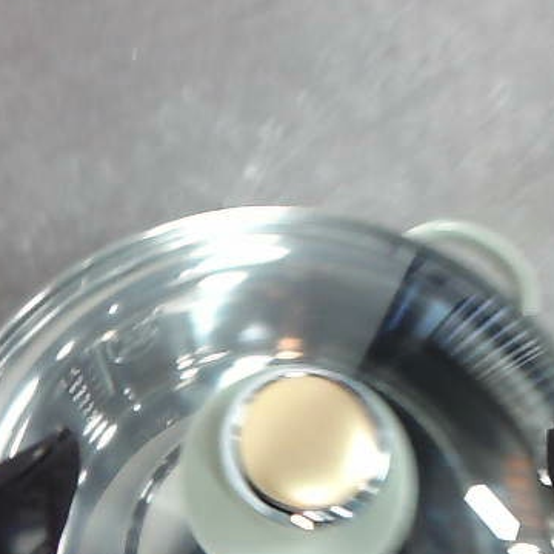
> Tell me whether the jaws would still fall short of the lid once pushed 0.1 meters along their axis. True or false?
False.
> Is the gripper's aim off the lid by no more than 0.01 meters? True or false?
False.
